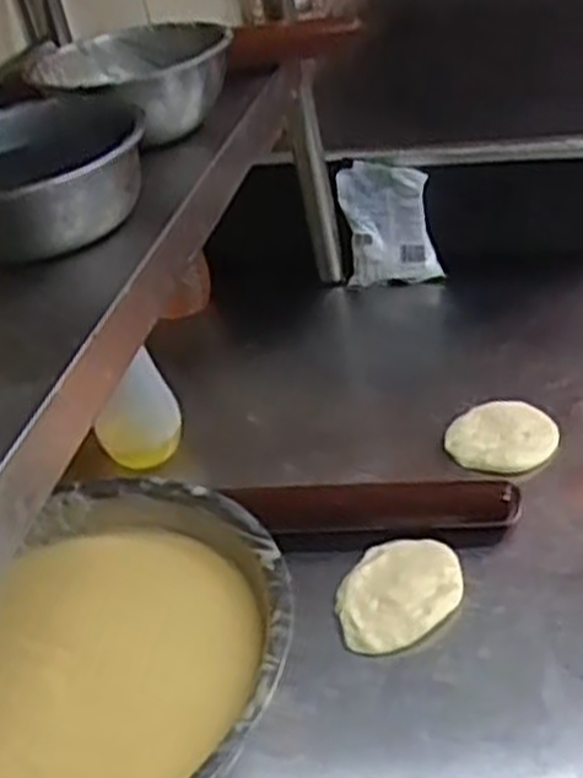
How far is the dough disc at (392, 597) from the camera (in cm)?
72.1
